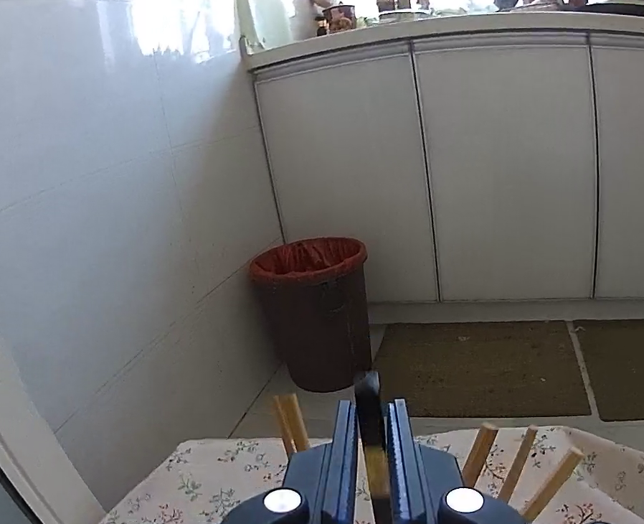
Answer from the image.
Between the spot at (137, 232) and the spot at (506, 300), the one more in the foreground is the spot at (137, 232).
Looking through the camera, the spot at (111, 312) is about 64.0 centimetres away.
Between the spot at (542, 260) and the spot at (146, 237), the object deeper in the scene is the spot at (542, 260).
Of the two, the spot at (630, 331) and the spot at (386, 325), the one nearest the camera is the spot at (630, 331).
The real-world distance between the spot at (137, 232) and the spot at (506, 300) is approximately 86.5 centimetres.
